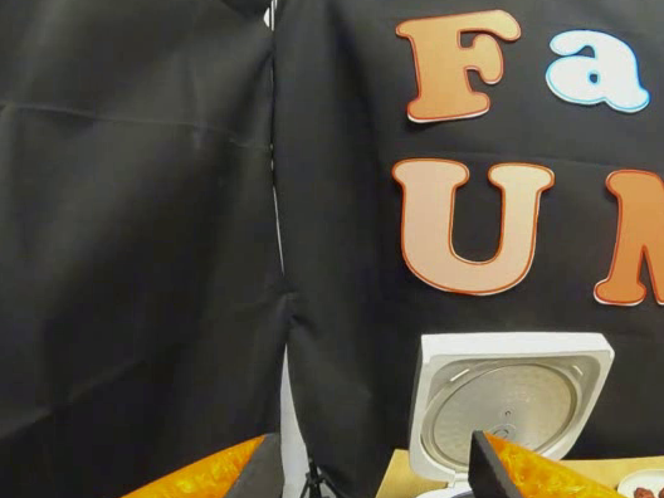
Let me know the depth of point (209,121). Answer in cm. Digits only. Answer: 70.3
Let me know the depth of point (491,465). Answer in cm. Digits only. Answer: 10.9
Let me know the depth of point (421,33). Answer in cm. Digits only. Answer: 79.5
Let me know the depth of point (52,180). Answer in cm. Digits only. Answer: 39.6
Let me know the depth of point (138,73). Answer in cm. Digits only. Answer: 53.2
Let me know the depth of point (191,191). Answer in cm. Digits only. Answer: 65.8
